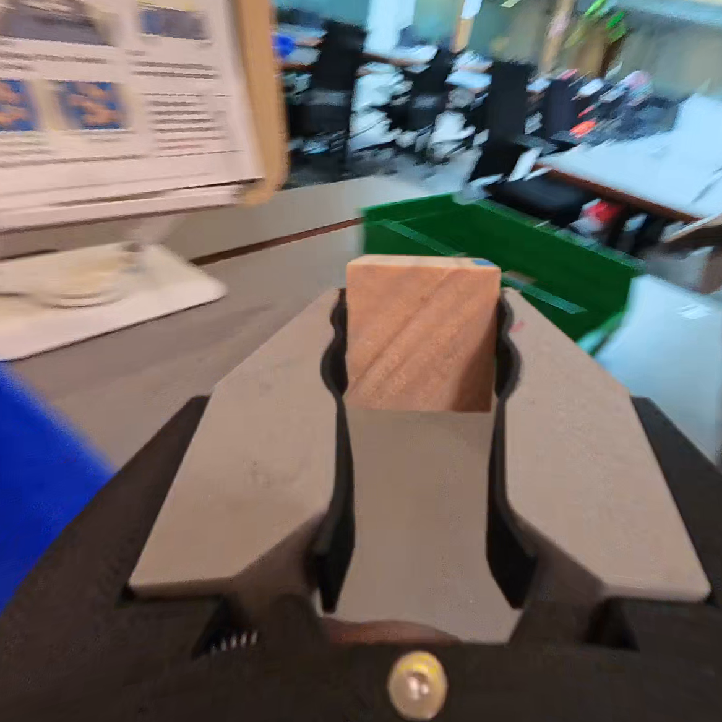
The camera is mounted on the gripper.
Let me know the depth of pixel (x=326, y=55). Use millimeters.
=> 2864 millimeters.
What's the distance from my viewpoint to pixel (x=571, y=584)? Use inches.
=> 2.5 inches.
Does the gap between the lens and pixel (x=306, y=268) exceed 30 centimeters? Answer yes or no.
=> Yes.
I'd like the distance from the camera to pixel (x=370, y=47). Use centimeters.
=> 355.4 centimeters.
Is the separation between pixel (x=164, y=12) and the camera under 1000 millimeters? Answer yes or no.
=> Yes.
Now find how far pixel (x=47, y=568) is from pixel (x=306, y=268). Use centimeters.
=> 59.5 centimeters.
